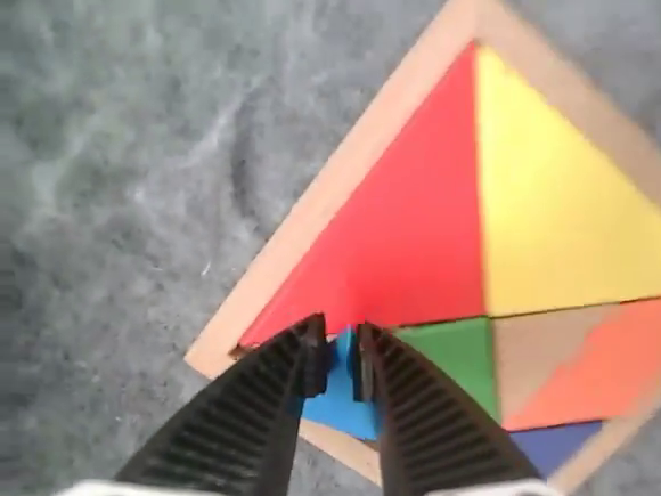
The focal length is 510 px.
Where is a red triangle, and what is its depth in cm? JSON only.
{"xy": [396, 261], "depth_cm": 13.7}
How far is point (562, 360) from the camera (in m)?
0.146
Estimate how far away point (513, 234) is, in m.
0.135
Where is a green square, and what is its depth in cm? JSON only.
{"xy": [459, 347], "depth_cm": 14.3}
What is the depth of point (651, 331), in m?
0.145
